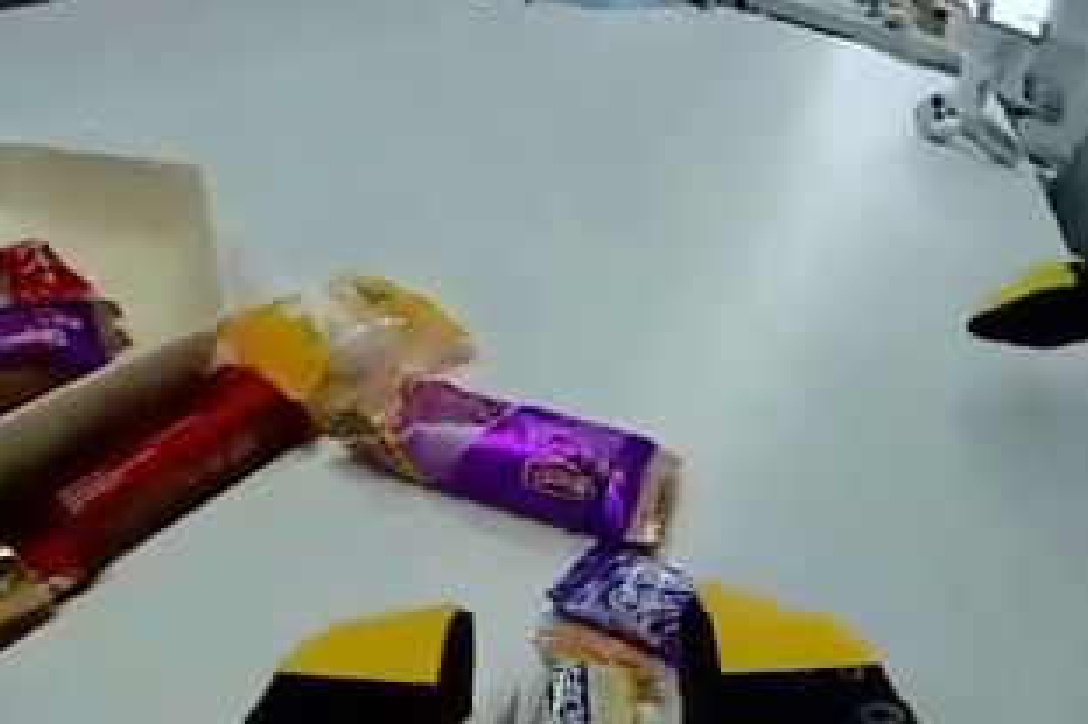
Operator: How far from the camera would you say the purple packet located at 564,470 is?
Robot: About 17.7 cm
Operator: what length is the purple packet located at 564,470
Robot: About 7.7 cm
